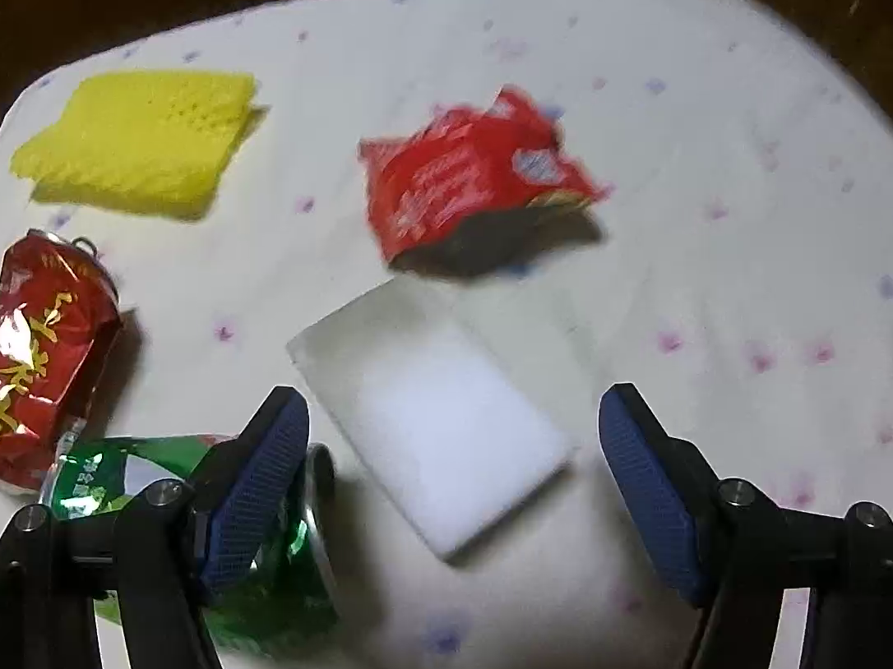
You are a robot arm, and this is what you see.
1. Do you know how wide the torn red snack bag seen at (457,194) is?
About 8.1 centimetres.
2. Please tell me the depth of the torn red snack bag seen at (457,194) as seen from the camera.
About 17.8 centimetres.
